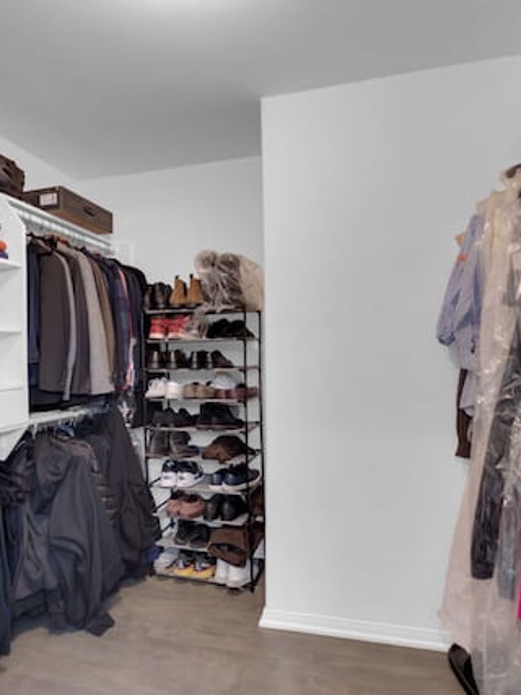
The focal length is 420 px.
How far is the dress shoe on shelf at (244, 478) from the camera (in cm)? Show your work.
Opposite edges: (223, 477), (261, 477)
True size: about 20.4 cm
Apparent size = 261 - 223 = 38 px
Depth = focal length * true size / apparent size = 420 * 20.4 / 38 = 225.5 cm
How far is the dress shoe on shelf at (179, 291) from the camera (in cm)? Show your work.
Opposite edges: (180, 276), (174, 307)
True size: about 17.4 cm
Apparent size = sqrt((180 - 174)^2 + (307 - 276)^2) = 32 px
Depth = focal length * true size / apparent size = 420 * 17.4 / 32 = 228.4 cm
